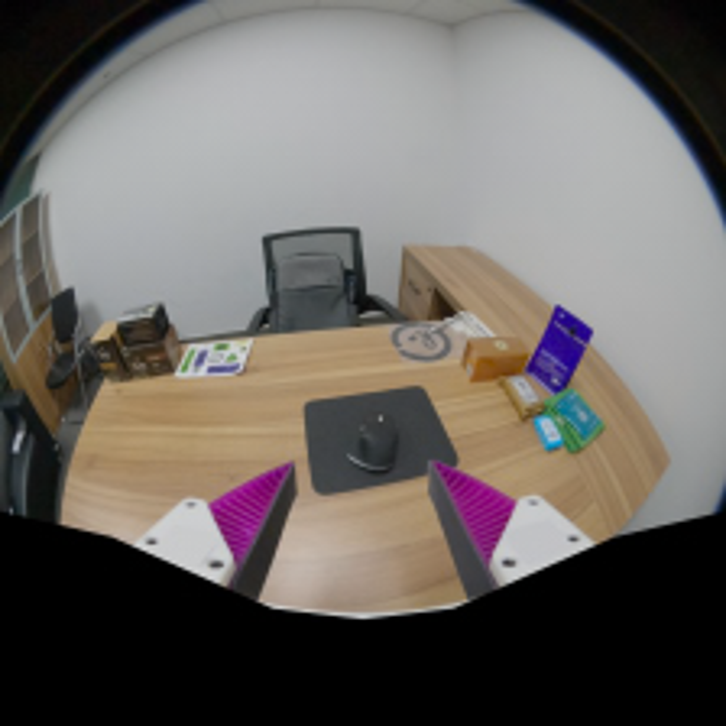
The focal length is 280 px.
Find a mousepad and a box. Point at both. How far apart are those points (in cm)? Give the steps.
Mousepad: at (332, 426), depth ~ 51.6 cm
Box: at (484, 358), depth ~ 58.0 cm
Difference across the image ~ 34.6 cm
Depth difference = 58.0 - 51.6 = 6.4 cm
Straight-line distance = sqrt(difference across the image**2 + depth difference**2) = sqrt(34.6**2 + 6.4**2) = 35.2 cm
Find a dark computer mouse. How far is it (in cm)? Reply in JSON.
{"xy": [374, 448], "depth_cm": 44.8}
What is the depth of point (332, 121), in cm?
115.3
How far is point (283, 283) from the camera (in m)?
1.025
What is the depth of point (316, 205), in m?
1.480
